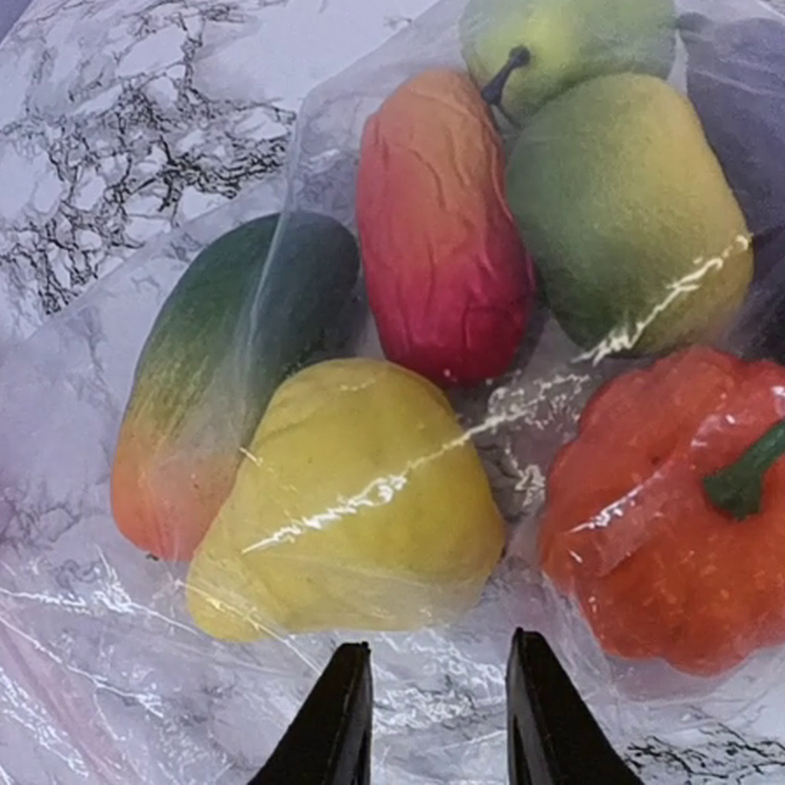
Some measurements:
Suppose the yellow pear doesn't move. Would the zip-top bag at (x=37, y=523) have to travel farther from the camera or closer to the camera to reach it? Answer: closer
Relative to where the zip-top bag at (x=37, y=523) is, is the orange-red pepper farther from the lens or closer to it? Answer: closer
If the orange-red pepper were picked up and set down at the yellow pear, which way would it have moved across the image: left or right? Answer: left
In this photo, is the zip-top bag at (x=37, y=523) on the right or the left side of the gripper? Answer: left
